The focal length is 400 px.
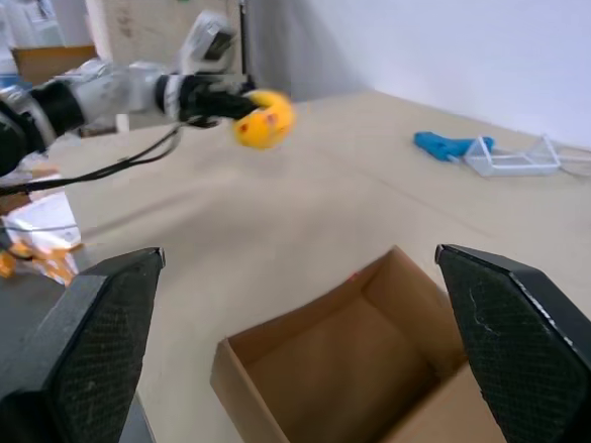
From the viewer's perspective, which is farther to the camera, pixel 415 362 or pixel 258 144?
pixel 258 144

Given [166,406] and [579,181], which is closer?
[166,406]

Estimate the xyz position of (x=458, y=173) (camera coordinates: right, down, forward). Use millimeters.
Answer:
(249, -75, 616)

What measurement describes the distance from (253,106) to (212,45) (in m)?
0.080

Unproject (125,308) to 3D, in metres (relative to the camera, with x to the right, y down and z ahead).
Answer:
(-0.033, 0.017, 0.075)

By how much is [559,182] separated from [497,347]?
2.065 ft

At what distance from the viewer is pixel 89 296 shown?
6.6 centimetres

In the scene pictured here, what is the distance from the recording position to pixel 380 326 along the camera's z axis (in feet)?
1.026

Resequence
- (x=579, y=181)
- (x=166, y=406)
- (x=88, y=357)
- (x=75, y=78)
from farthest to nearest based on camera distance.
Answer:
(x=579, y=181) > (x=75, y=78) > (x=166, y=406) > (x=88, y=357)

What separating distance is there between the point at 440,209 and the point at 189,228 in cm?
31.7

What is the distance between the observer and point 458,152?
66.5 centimetres

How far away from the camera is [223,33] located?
0.425 metres

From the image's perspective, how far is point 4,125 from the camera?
0.315 metres

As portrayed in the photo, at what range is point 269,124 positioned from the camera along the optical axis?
1.422ft

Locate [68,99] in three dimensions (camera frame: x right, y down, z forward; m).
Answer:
(-0.218, -0.117, 0.370)

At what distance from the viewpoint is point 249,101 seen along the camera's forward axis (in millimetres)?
430

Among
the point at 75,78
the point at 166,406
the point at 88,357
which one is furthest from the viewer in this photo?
the point at 75,78

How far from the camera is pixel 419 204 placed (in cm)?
52.6

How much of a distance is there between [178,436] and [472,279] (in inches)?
8.90

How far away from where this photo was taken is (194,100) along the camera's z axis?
41.9 cm

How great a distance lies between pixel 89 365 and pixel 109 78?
412 mm

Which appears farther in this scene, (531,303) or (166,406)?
(166,406)

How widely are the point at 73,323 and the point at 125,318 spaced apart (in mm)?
15
